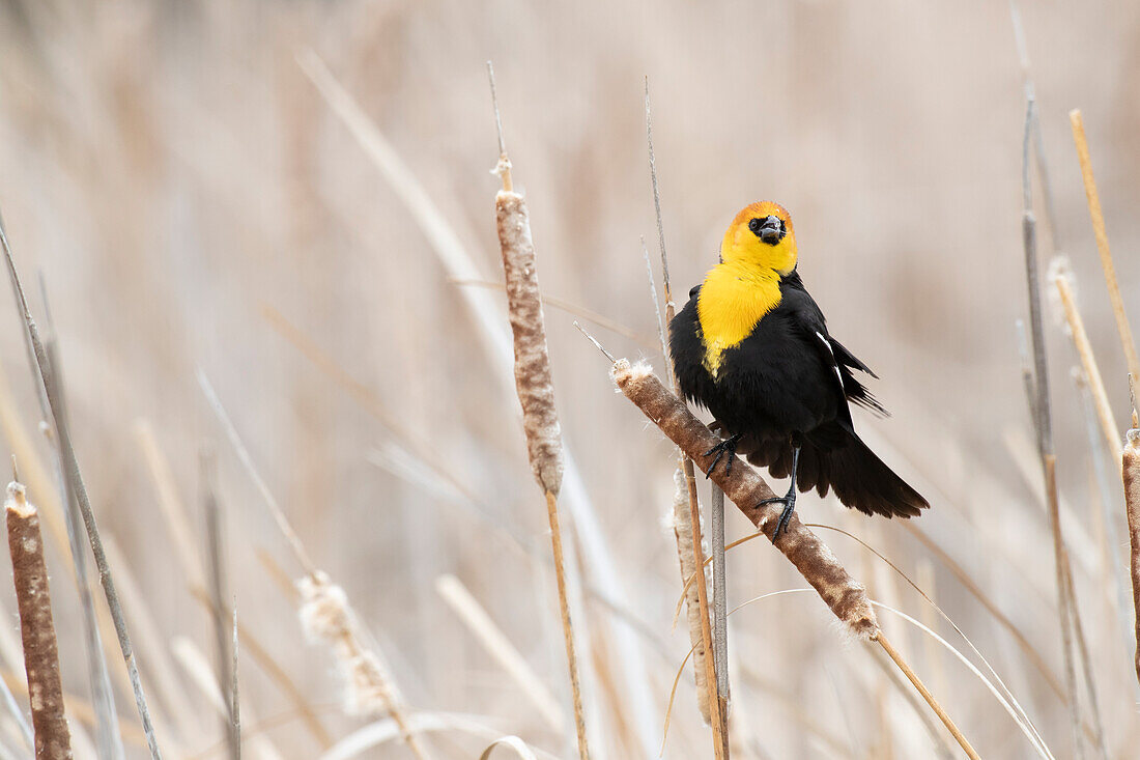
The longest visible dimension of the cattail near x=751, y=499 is 8.5 inches.
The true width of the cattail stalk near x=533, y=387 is 0.8 inches.
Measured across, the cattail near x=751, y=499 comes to 0.8 inches.
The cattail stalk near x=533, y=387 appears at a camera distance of 29.2 inches.
